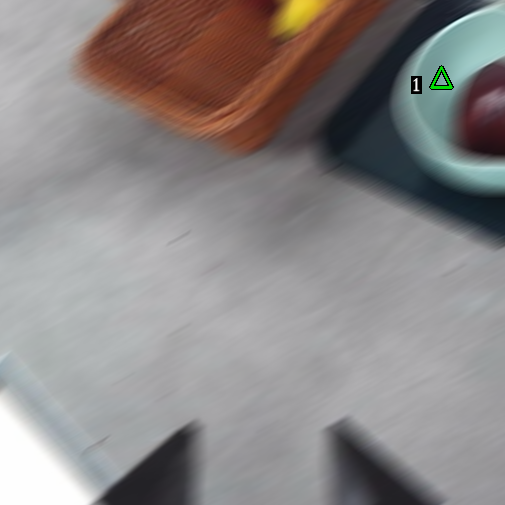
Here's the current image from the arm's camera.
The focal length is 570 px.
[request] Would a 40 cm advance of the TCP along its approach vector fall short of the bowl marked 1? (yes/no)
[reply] No.
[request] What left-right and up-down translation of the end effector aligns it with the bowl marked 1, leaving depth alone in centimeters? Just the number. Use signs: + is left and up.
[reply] (-11.4, +7.4)
